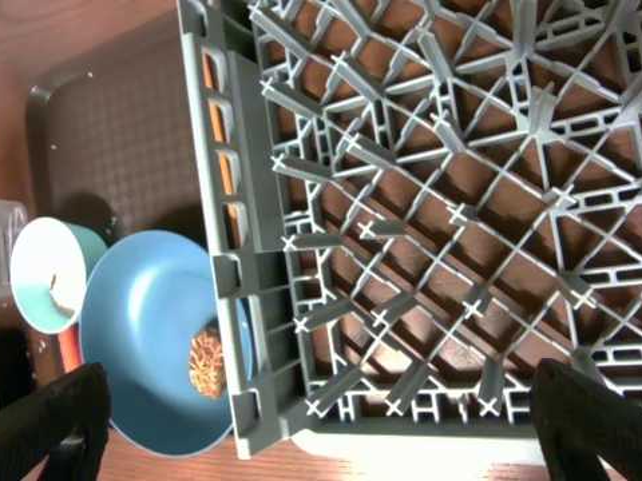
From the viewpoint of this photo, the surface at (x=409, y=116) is 0.320 m away.
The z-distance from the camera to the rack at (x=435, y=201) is 0.326 m.
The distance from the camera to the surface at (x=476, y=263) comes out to 0.318 m.
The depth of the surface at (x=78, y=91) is 0.490 m.
